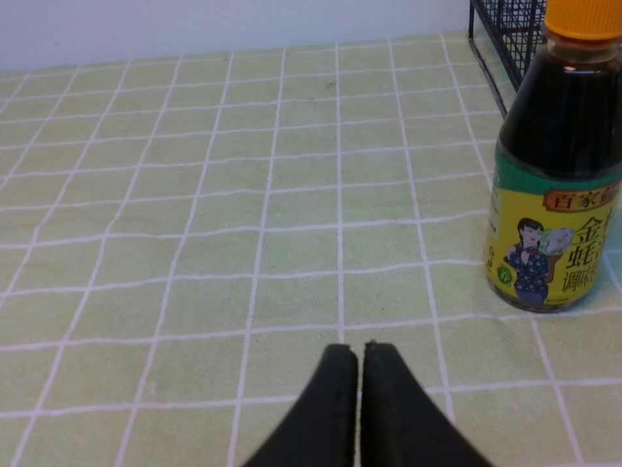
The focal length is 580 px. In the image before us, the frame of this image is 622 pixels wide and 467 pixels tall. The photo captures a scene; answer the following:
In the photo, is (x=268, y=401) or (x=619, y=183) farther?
(x=268, y=401)

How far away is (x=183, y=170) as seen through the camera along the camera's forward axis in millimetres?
424

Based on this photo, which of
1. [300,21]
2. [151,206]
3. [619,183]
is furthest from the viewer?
[300,21]

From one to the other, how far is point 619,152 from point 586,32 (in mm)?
53

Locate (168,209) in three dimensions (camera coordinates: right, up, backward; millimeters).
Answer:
(-93, 15, -390)

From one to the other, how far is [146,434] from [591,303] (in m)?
0.226

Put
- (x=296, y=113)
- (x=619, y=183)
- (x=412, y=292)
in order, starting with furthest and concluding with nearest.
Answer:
(x=296, y=113), (x=412, y=292), (x=619, y=183)

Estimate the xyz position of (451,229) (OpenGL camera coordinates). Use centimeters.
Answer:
(8.4, 0.2, -34.7)

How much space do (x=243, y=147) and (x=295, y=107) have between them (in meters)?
0.065

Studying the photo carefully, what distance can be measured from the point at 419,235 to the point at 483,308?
0.214 ft

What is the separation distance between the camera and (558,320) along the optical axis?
0.943ft

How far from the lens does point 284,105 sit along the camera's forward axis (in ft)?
1.576

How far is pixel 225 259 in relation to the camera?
0.349 meters

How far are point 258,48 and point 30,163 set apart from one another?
0.231m

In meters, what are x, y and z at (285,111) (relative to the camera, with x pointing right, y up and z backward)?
(-0.020, 0.098, -0.473)

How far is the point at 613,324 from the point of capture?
11.08 inches

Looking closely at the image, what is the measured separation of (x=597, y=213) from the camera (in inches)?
9.78

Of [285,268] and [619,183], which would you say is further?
[285,268]

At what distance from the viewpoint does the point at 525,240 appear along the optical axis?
0.267 meters

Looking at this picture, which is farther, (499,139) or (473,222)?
(473,222)

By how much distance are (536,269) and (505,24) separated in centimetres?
27.6

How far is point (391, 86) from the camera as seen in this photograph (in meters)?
0.485

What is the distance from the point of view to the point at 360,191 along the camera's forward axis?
0.385 metres
